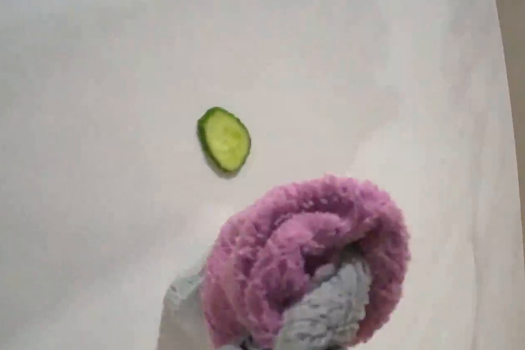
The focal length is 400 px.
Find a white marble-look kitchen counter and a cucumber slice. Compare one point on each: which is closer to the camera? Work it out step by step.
White marble-look kitchen counter: at (58, 106), depth ≈ 13.5 cm
Cucumber slice: at (224, 138), depth ≈ 19.1 cm
Depths: 13.5 < 19.1
Closer to the camera: white marble-look kitchen counter
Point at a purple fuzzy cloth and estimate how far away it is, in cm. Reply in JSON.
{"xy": [303, 261], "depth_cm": 10.2}
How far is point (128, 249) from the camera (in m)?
0.153
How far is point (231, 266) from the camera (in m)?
0.105
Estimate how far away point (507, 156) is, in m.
0.665
